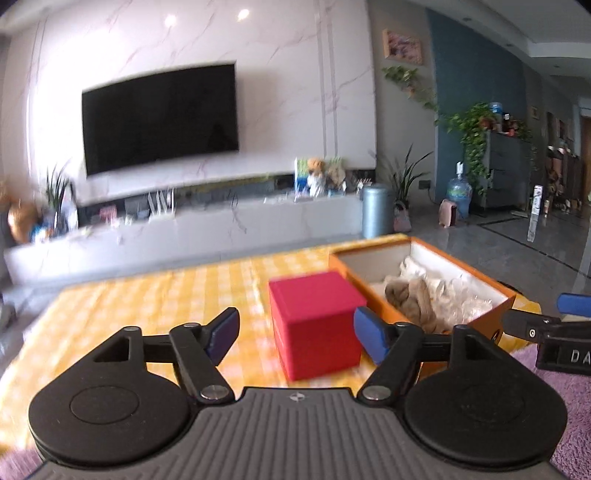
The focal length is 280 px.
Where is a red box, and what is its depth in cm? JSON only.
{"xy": [313, 309], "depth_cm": 31.5}
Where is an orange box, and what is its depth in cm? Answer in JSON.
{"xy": [364, 265], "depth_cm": 52.8}
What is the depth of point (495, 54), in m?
2.151
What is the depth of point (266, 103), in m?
1.860
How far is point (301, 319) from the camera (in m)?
0.298
